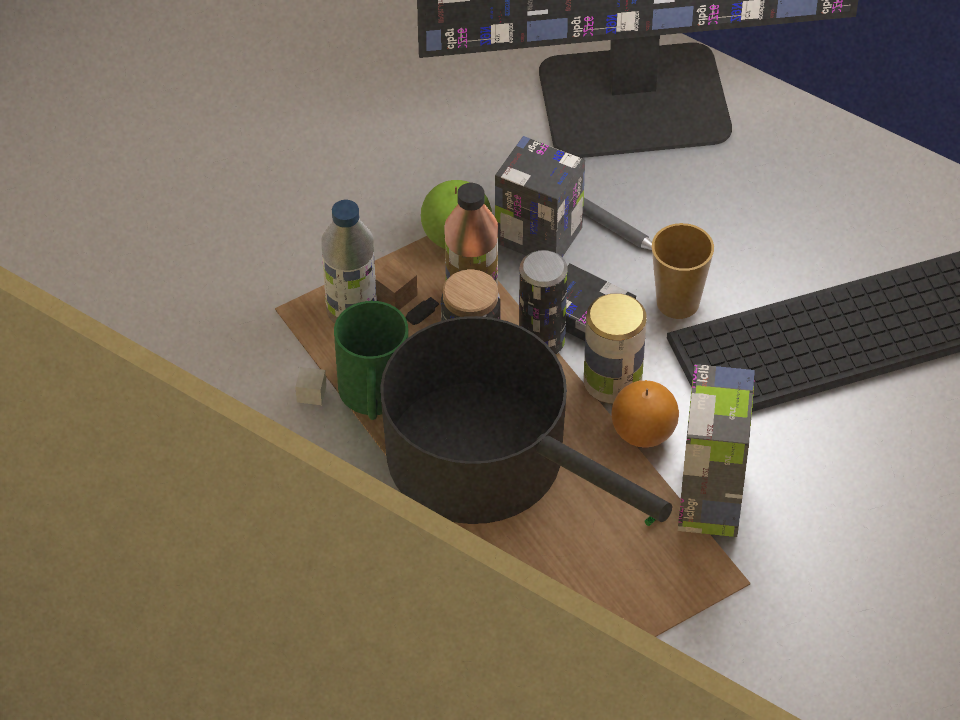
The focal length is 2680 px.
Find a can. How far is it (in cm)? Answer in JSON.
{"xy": [544, 297], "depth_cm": 295.8}
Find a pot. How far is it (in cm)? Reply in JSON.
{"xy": [484, 423], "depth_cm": 298.5}
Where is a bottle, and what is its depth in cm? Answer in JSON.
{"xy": [347, 260], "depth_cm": 298.2}
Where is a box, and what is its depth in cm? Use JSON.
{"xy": [539, 198], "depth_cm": 305.6}
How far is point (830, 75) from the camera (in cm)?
442.6
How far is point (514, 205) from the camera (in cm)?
308.8
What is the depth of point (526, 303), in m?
2.98
